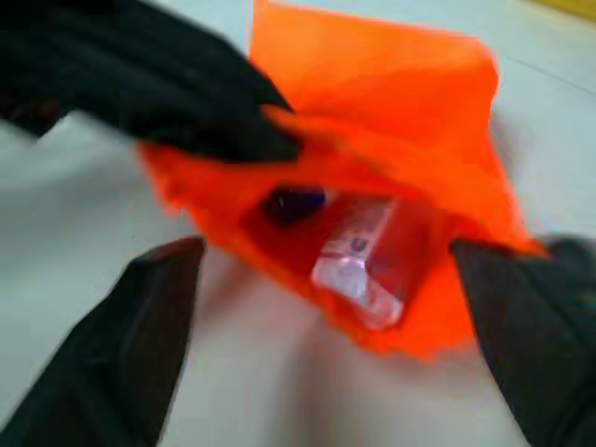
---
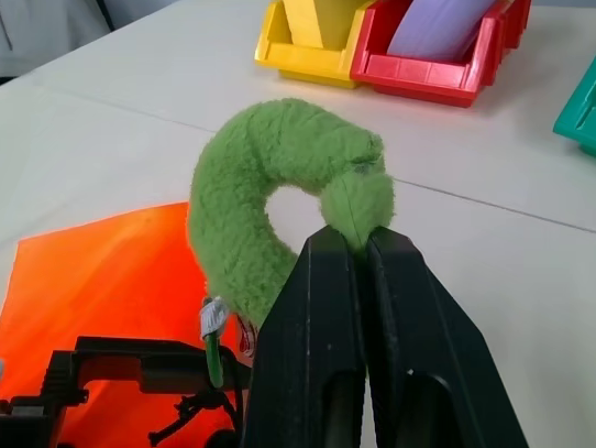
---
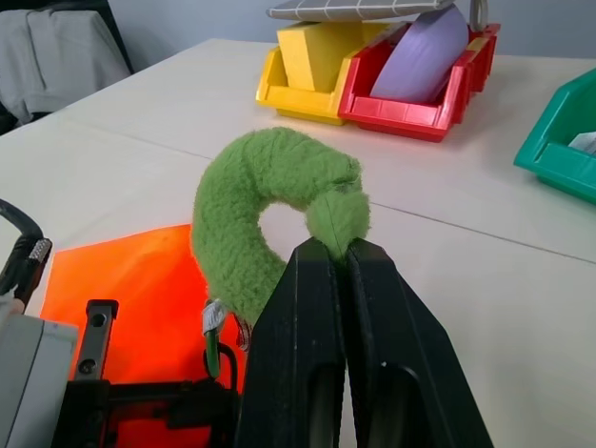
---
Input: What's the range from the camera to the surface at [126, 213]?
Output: 15.2 inches
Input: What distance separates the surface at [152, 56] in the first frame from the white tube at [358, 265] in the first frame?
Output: 3.6 inches
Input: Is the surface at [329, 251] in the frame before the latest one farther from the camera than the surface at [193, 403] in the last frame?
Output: No
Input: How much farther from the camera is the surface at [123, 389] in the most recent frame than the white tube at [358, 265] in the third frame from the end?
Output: 0.8 inches
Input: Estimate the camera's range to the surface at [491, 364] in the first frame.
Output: 3.1 inches
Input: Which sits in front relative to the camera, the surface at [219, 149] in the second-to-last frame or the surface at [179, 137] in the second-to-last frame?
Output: The surface at [219, 149] in the second-to-last frame
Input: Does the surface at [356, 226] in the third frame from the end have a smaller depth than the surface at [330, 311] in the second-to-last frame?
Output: No
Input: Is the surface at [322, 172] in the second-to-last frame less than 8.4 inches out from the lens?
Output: Yes
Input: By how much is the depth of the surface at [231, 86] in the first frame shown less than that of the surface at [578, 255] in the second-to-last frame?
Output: 6.5 inches
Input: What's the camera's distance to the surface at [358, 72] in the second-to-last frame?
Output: 16.4 inches
